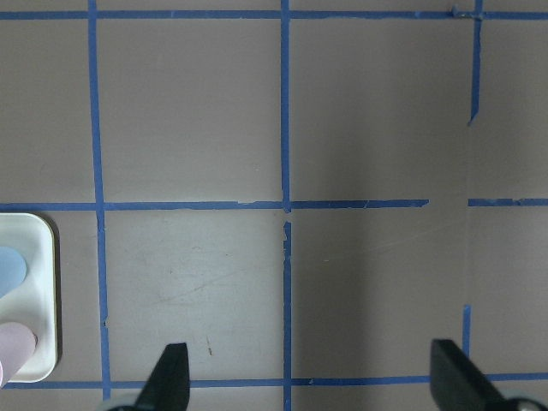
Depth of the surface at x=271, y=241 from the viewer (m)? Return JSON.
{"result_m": 0.518}
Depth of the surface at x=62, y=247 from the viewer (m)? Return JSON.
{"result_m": 0.512}
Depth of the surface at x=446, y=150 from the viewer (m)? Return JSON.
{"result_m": 0.513}
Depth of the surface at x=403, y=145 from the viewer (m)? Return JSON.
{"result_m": 0.511}
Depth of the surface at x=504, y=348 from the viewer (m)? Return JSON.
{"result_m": 0.536}
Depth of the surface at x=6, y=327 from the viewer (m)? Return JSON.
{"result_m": 0.491}
